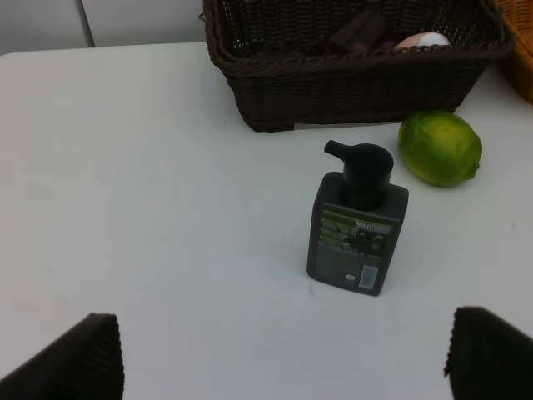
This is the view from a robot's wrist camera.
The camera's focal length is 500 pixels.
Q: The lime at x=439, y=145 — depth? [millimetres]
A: 461
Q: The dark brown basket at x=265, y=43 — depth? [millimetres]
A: 613
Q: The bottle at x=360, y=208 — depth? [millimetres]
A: 345
